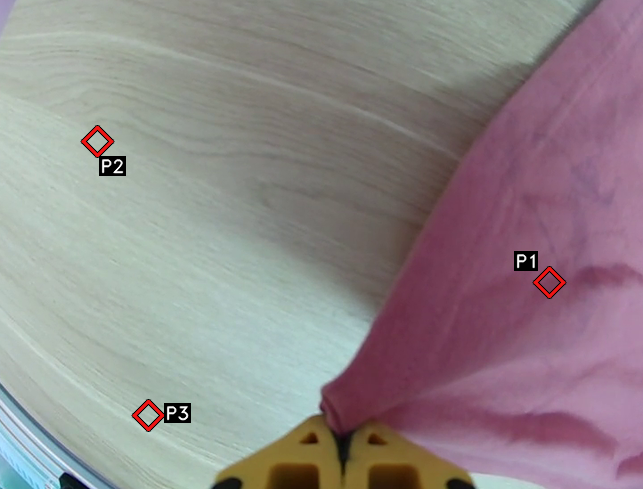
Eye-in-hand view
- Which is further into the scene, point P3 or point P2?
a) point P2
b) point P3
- b) point P3
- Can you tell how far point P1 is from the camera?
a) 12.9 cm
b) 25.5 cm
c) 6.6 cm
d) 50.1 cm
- a) 12.9 cm
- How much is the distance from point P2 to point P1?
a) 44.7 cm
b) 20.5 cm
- b) 20.5 cm
